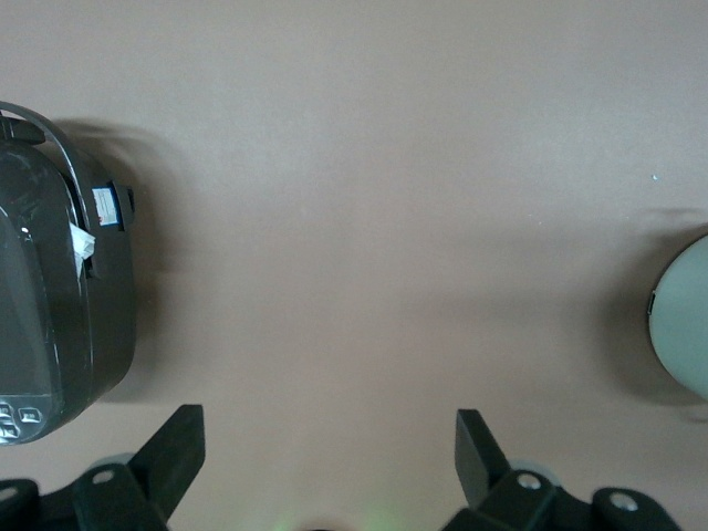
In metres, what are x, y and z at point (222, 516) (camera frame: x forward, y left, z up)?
(0.700, 0.221, -0.405)

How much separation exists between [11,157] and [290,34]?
350mm

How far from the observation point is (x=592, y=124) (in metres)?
0.558

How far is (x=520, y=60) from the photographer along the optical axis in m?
0.547

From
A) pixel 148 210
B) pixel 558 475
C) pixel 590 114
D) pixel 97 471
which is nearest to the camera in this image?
pixel 97 471

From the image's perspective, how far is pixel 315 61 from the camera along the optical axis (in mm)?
558

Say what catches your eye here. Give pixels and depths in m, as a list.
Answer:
- rice cooker (77,321): 0.471 m

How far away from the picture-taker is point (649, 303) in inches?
23.19

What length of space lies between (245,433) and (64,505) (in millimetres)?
607

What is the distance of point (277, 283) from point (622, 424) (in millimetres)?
554

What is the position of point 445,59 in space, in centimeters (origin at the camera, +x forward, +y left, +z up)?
(55.1, -11.3, 27.3)

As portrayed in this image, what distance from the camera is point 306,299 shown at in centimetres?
62.0

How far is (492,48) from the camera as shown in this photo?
21.48 inches

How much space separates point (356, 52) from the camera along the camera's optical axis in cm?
55.4

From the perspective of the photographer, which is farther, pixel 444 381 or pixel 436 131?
pixel 444 381

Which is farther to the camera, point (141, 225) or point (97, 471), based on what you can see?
point (141, 225)

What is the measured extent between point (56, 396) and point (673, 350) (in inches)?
29.12

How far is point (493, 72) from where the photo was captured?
55.1 cm
